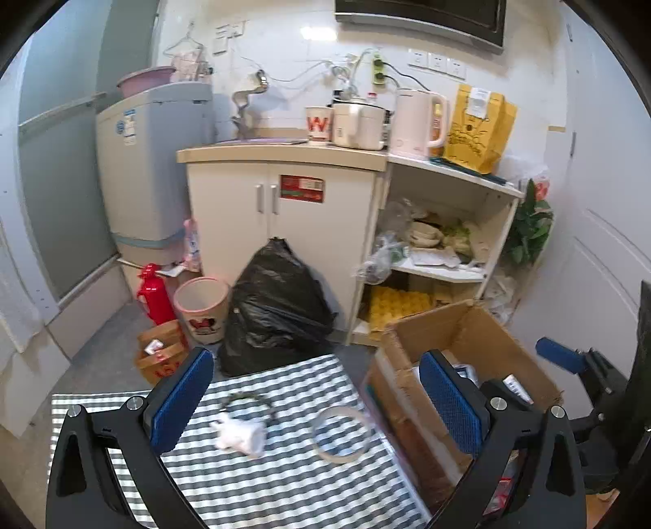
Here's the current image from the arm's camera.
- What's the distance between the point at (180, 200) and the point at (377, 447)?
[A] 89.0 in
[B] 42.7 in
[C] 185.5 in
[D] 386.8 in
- B
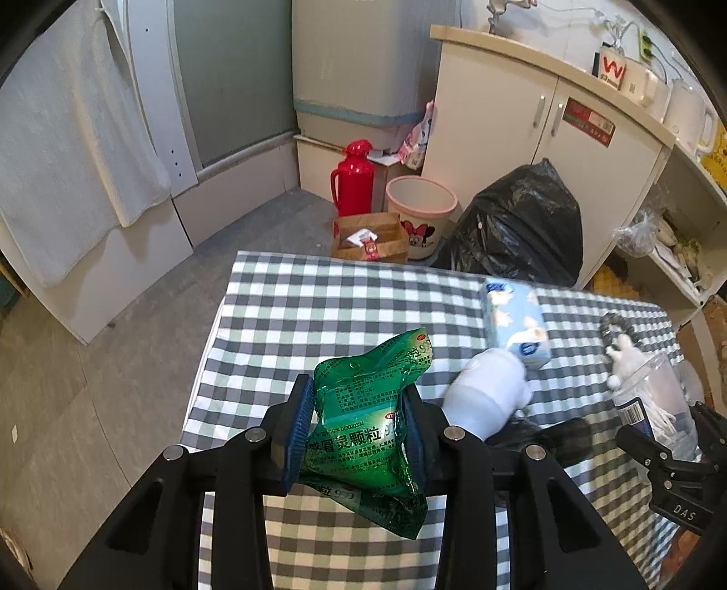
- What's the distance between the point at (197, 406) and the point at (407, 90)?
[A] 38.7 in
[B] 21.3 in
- A
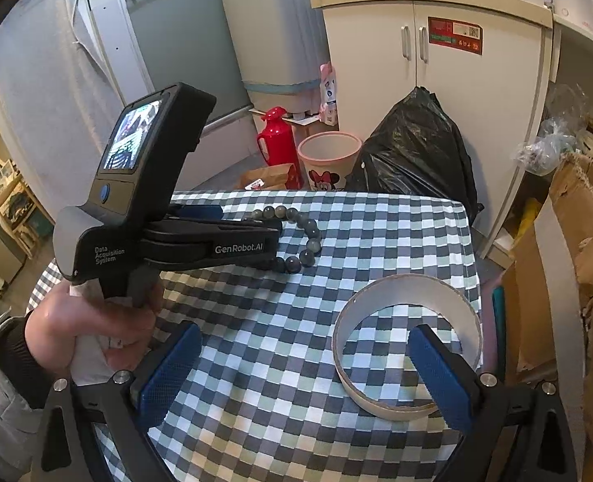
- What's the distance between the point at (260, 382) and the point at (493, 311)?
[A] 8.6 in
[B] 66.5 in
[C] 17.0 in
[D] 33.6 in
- A
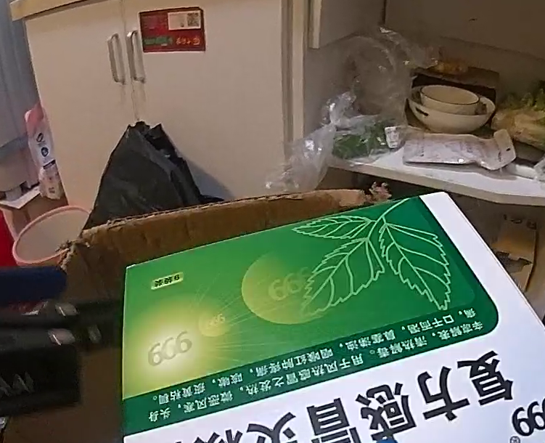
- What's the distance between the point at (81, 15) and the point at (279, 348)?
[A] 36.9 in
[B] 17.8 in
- A
